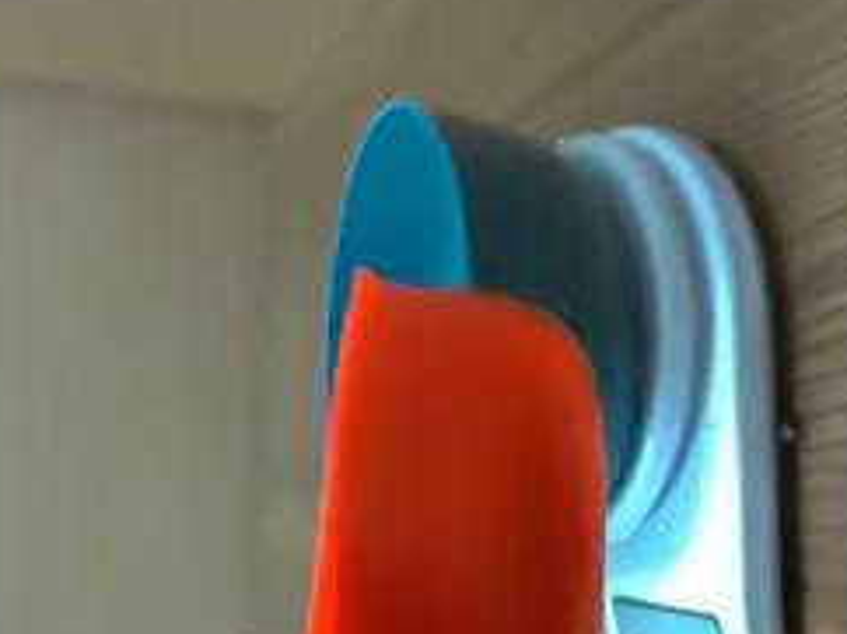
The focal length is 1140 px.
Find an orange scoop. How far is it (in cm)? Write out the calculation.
Location: (460, 541)
Edges: (324, 530), (603, 562)
Size in pixels = sqrt((603 - 324)**2 + (562 - 530)**2) = 281 px
True size ~ 3.1 cm
Depth = focal length * true size / size in pixels = 1140 * 3.1 / 281 = 12.6 cm
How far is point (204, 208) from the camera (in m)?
1.152
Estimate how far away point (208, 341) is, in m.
1.162
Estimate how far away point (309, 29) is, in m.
0.913
